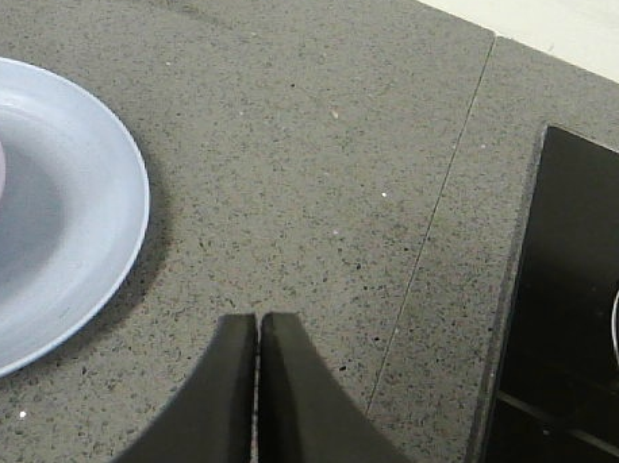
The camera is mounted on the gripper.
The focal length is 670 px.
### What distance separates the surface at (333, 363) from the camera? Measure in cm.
The surface at (333, 363) sits about 36 centimeters away.

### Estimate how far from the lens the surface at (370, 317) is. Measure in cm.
About 38 centimeters from the camera.

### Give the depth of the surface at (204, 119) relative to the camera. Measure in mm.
448 millimeters, roughly.

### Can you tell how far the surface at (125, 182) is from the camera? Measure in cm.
Around 37 centimeters.

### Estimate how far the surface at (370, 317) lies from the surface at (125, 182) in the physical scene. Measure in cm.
Estimated: 16 centimeters.

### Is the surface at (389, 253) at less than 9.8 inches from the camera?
no

